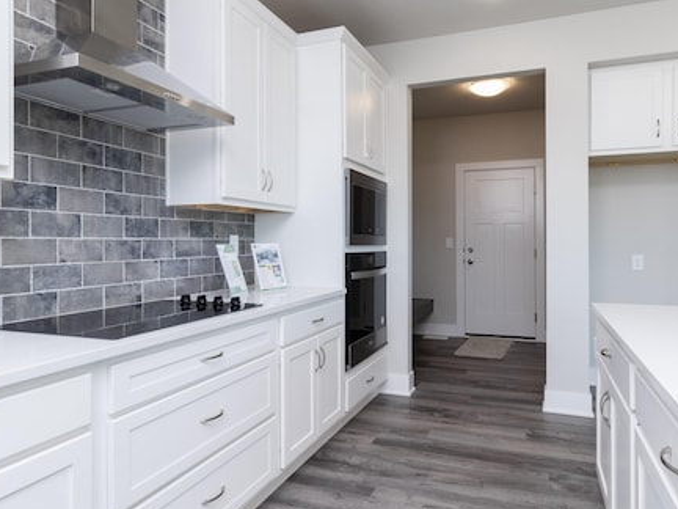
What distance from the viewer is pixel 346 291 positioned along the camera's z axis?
2889mm

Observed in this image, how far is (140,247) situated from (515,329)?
15.0 feet

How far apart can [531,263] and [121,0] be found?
4.85m

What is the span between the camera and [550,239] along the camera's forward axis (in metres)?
3.34

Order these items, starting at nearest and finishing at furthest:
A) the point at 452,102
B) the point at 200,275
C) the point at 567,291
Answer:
the point at 200,275 → the point at 567,291 → the point at 452,102

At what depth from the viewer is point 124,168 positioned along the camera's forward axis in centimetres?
216

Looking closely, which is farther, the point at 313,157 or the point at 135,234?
the point at 313,157

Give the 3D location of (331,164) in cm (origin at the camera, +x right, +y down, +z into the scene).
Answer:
(-4, -54, 295)

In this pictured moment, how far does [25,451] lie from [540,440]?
2.58m

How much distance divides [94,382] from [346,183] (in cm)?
191

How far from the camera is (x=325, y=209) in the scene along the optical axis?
2947mm

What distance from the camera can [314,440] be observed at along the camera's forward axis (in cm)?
251

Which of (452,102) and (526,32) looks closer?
(526,32)

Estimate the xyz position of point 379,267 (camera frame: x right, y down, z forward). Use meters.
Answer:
(0.29, 0.09, 3.48)

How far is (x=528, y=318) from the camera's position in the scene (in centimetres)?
557

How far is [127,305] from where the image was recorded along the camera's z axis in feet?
7.06

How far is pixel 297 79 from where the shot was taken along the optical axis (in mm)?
3024

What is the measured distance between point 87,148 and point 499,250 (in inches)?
186

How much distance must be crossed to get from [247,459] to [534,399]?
237 centimetres

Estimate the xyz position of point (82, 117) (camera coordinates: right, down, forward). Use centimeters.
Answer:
(-99, -54, 195)

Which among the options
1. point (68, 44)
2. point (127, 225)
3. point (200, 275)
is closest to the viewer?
point (68, 44)

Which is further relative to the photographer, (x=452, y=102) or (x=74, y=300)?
(x=452, y=102)

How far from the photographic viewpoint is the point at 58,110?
1853 mm
